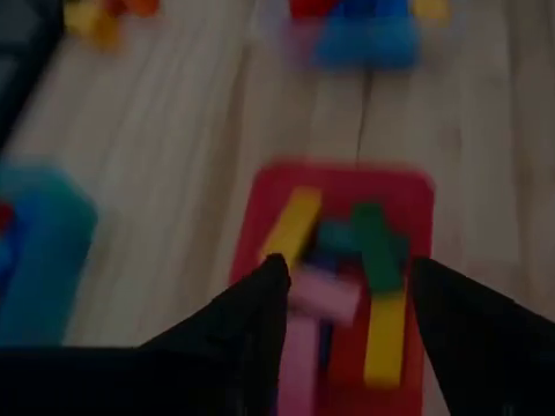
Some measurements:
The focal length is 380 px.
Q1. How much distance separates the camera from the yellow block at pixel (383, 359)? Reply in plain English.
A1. The range from the camera to the yellow block at pixel (383, 359) is 25.2cm.

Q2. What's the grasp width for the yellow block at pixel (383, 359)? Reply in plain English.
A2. The yellow block at pixel (383, 359) measures 2.4cm across.

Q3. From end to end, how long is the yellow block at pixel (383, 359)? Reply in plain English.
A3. End to end, the yellow block at pixel (383, 359) spans about 6.2cm.

